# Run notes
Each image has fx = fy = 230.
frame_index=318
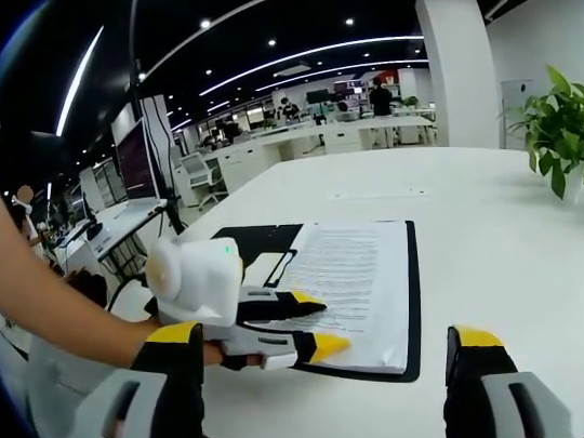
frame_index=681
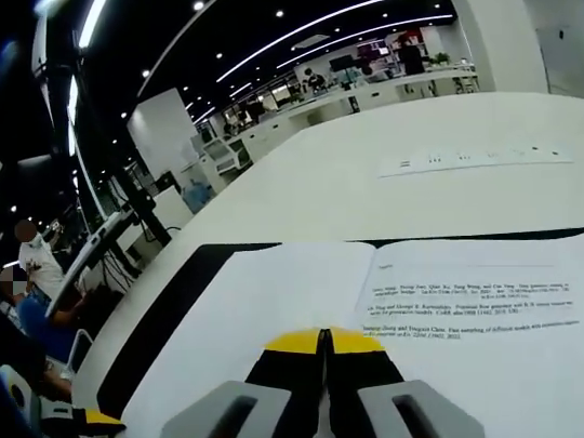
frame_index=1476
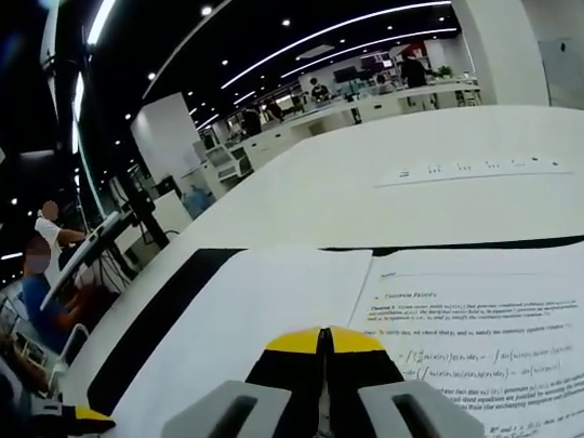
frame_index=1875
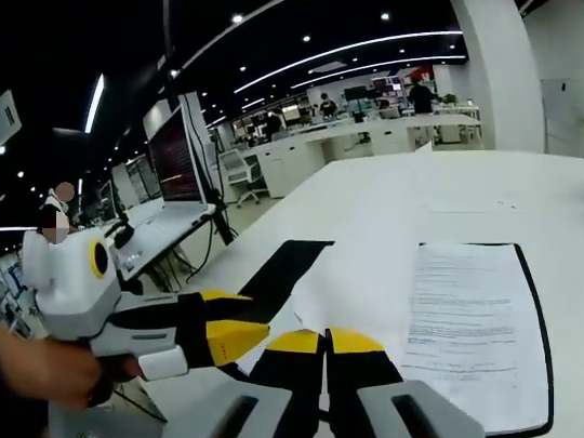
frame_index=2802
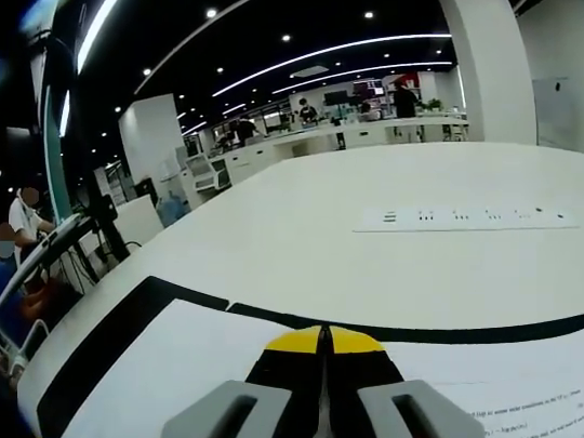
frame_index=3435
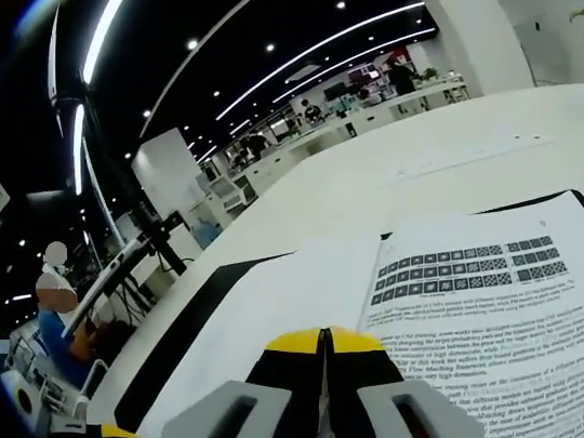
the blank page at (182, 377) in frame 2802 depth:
11cm
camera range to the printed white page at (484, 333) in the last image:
7cm
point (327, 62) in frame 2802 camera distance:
500cm
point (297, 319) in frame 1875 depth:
30cm
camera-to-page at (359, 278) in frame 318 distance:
30cm
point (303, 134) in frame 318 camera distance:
257cm
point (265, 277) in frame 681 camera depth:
20cm
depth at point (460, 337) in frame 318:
10cm
